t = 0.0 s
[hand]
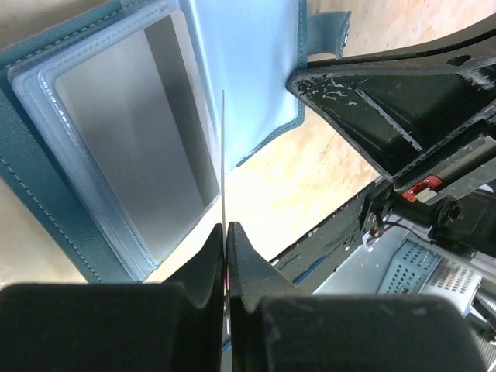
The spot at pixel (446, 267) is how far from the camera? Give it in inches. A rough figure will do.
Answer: 32
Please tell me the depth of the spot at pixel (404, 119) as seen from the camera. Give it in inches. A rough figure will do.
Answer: 7
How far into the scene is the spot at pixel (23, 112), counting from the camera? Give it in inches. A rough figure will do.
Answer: 3
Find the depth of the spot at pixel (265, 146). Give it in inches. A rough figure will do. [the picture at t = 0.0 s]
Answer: 8
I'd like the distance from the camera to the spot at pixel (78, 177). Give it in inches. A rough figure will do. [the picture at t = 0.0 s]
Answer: 4
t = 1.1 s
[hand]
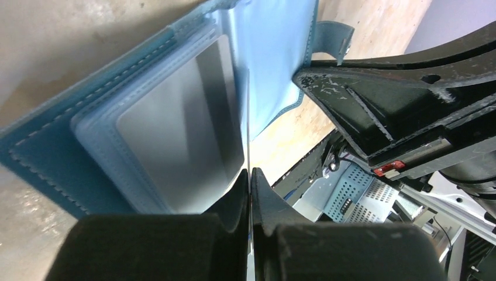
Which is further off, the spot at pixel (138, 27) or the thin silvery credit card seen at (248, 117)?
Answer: thin silvery credit card seen at (248, 117)
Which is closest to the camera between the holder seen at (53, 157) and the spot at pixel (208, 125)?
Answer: holder seen at (53, 157)
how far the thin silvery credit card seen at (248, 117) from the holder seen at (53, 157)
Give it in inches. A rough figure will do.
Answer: 4
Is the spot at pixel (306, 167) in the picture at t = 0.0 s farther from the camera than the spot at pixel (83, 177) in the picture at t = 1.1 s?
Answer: yes
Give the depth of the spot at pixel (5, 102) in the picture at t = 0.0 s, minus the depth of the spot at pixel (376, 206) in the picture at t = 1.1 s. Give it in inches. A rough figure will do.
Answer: -27
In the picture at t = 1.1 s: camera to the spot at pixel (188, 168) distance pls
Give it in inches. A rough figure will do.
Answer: 4
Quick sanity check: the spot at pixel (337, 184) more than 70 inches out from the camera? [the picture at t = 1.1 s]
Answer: no
